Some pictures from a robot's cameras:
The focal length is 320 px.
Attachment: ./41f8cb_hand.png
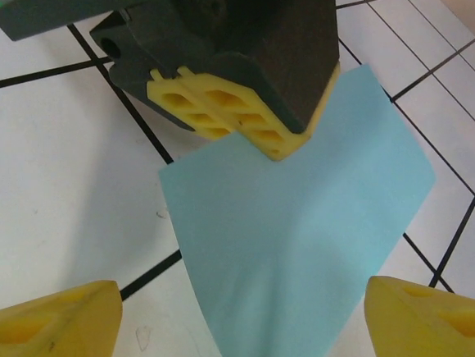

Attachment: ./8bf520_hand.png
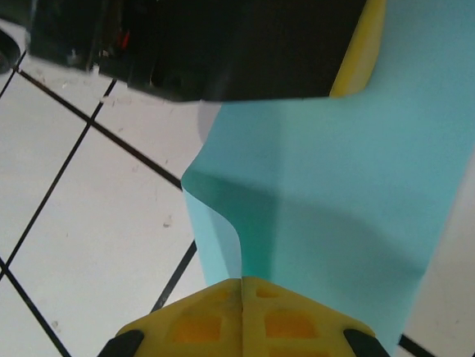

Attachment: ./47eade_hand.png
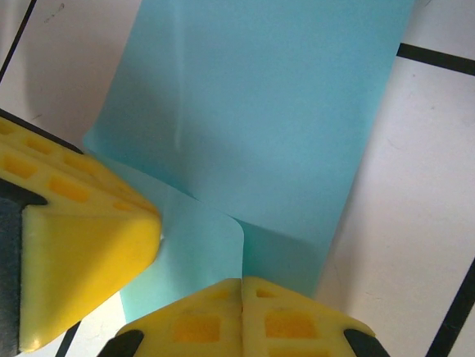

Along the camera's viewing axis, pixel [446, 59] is 85 mm out.
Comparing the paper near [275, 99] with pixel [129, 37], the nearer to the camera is the paper near [275, 99].
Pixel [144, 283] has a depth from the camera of 107 mm.
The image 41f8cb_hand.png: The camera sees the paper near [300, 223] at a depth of 152 mm.
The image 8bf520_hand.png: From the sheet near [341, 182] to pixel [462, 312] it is 54 mm.
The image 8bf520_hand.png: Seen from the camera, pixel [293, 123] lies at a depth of 134 mm.
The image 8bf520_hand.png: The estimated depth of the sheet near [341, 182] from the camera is 121 mm.
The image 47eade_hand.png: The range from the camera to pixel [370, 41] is 93 mm.
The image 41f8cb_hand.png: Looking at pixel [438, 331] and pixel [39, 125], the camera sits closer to pixel [438, 331].
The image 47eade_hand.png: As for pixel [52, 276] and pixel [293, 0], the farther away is pixel [293, 0].
